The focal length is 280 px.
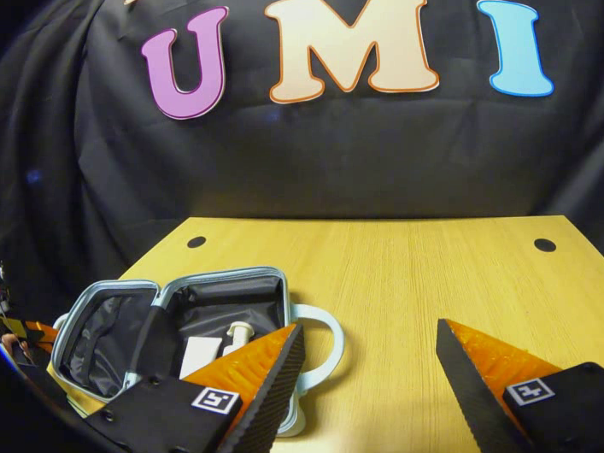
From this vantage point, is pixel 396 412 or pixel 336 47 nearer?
pixel 396 412

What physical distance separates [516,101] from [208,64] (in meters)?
0.701

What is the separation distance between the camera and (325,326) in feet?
1.309

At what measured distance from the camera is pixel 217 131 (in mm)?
602

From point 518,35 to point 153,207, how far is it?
3.733ft

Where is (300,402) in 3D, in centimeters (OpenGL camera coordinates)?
(-2.0, -25.9, -28.4)

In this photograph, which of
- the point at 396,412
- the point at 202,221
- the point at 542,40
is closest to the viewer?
the point at 396,412

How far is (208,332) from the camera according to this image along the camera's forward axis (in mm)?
405

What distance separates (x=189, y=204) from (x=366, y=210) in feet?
1.684

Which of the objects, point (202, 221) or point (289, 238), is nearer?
point (289, 238)

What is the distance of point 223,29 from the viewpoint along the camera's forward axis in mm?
449

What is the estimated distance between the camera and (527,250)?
422 mm

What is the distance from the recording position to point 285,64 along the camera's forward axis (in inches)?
18.87

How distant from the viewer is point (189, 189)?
0.726 metres

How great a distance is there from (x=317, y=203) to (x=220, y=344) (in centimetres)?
42.6

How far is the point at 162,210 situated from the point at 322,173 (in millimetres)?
547

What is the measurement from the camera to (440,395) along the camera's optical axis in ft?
0.808

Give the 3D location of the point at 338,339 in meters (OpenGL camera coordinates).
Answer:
(0.039, -0.162, -0.314)

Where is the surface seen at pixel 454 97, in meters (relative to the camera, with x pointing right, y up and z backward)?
(0.298, 0.301, -0.431)

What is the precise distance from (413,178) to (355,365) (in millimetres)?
451

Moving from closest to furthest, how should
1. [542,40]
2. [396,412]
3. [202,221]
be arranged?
1. [396,412]
2. [542,40]
3. [202,221]

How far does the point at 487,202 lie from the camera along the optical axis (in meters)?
0.539

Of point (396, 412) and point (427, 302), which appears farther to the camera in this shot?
point (427, 302)
